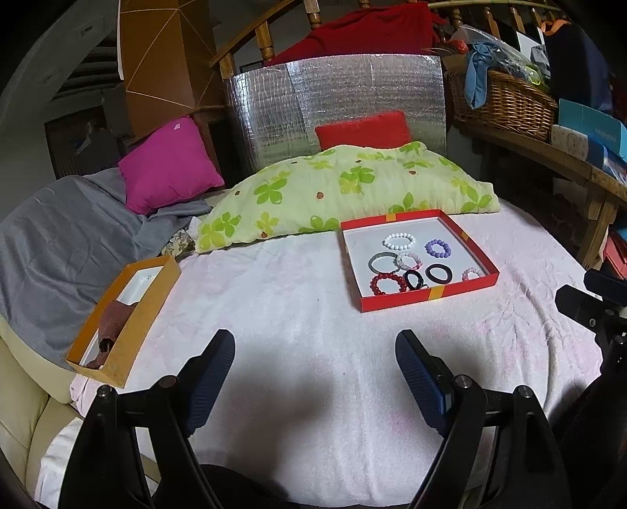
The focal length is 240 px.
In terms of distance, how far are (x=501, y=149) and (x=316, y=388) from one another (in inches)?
53.77

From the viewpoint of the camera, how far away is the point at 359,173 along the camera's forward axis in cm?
59.3

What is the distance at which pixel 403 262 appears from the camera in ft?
1.426

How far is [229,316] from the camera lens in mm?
412

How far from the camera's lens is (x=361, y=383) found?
278mm

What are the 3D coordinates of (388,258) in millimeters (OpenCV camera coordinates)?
(148, -21, 456)

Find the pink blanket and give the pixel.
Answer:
(274, 297)

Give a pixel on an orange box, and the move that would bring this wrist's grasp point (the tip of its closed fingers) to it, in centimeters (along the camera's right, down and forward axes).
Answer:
[129, 324], offset (-36.1, 7.5, 23.1)

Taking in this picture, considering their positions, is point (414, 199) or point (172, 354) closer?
point (172, 354)

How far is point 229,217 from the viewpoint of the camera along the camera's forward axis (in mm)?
623

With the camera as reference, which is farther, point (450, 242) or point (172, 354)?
point (450, 242)

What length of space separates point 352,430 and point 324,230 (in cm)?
46.3

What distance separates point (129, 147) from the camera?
0.791 meters

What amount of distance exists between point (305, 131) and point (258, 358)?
1012 millimetres

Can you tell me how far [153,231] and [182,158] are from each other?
30.3 cm

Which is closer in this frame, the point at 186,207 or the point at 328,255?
the point at 328,255

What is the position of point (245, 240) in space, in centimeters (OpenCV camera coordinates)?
(-17.5, -7.5, 60.7)

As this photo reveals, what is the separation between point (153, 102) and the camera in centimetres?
69.7

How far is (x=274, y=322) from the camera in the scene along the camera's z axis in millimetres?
385
